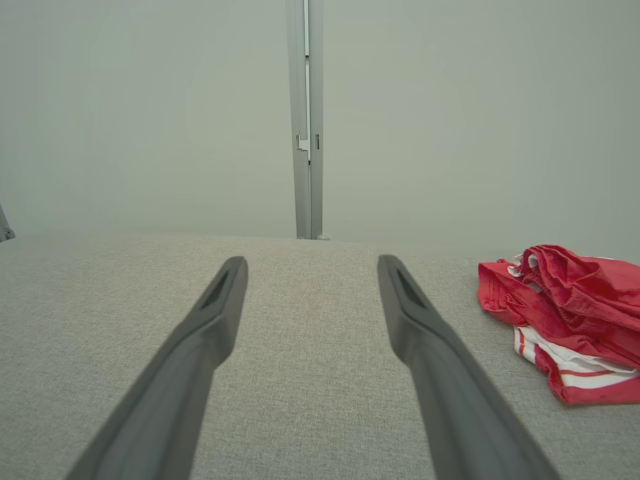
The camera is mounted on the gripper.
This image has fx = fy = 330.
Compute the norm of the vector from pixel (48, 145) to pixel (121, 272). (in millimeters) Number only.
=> 749
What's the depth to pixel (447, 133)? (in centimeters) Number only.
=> 75.7
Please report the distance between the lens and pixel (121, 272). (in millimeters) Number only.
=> 436
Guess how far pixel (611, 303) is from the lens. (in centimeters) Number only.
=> 27.3
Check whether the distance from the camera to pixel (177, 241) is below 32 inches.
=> yes
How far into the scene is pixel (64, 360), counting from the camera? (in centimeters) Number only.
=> 29.1
